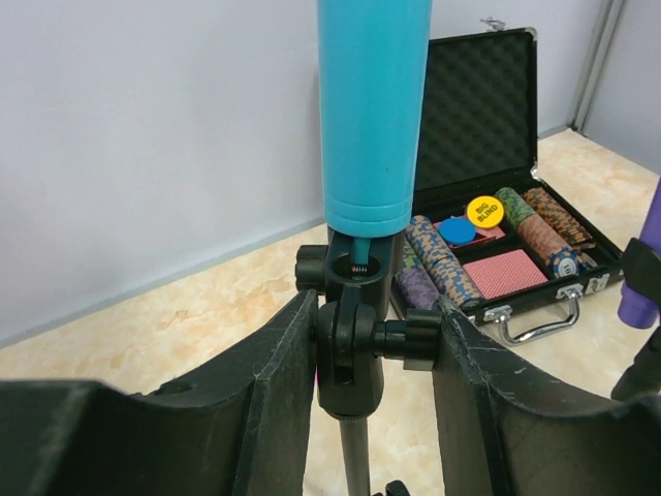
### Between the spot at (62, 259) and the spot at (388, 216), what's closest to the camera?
The spot at (388, 216) is in front.

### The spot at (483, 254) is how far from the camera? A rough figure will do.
About 569 millimeters.

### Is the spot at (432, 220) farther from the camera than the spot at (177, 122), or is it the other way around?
The spot at (432, 220) is the more distant one.

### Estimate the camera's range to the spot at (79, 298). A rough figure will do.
Estimated at 593 millimeters.

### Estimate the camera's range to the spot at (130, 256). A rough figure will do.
598 millimeters or so.

